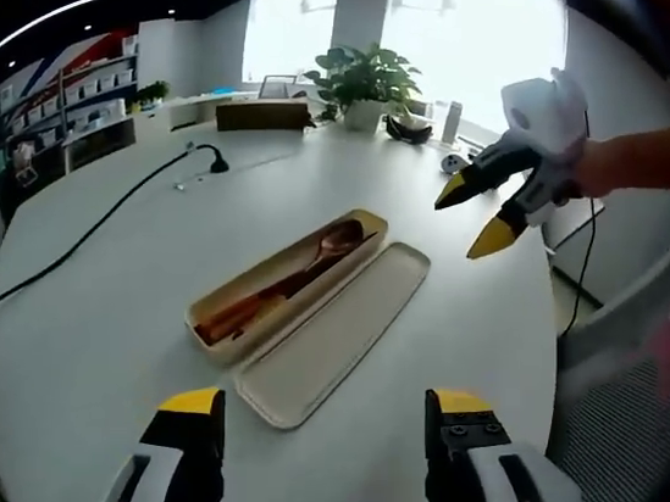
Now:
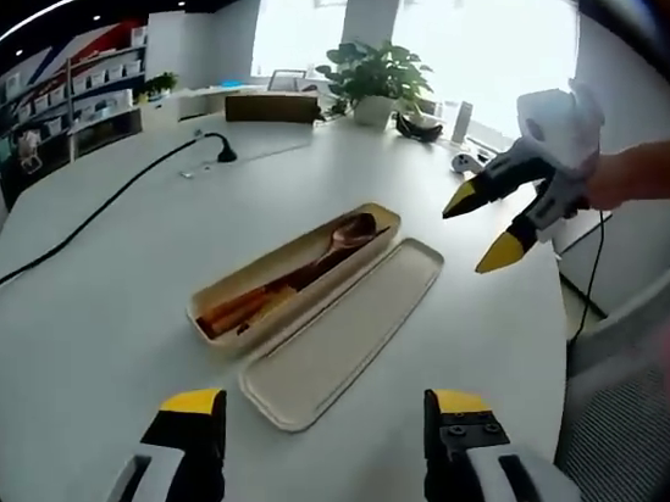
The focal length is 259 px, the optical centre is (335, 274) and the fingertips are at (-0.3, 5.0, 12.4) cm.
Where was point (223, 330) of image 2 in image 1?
[220, 337]
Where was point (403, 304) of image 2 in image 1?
[391, 305]
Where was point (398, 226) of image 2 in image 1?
[385, 230]
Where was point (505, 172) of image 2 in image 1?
[494, 162]
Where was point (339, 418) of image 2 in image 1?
[331, 417]
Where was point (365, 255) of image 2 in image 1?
[353, 260]
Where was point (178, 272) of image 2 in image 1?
[176, 283]
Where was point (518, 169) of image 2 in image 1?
[506, 159]
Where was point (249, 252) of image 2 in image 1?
[242, 262]
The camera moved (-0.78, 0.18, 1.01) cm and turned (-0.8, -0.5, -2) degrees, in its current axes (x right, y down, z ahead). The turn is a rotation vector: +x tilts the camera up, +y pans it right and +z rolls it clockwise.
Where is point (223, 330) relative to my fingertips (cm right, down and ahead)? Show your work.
Same point in image 1: (220, 337)
Lens distortion: small
With the camera's turn undone = (220, 337) rotated by (0.8, 0.5, 2) degrees = (221, 329)
Shift in x = 221 - 223 = -2 px, too small to triangulate
Depth ≈ 16.6 cm
Right of the camera ≈ -7.8 cm
Down from the camera ≈ 4.0 cm
From the fingertips = (right, down, depth) - fingertips = (-7.8, 4.0, 16.6) - (-0.3, 5.0, 12.4) = (-7.5, -1.0, 4.2) cm
Would the fingertips close on that exact spot? no
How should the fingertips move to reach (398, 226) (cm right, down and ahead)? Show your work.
Same point in image 1: (385, 230)
Lens distortion: small
With the camera's turn undone = (385, 230) rotated by (0.8, 0.5, 2) degrees = (389, 228)
Shift in x = 389 - 398 = -9 px, too small to triangulate
Depth ≈ 28.1 cm
Right of the camera ≈ 7.1 cm
Down from the camera ≈ -5.4 cm
From the fingertips = (right, down, depth) - fingertips = (7.1, -5.4, 28.1) - (-0.3, 5.0, 12.4) = (7.4, -10.4, 15.7) cm
Would the fingertips close on that exact spot? no
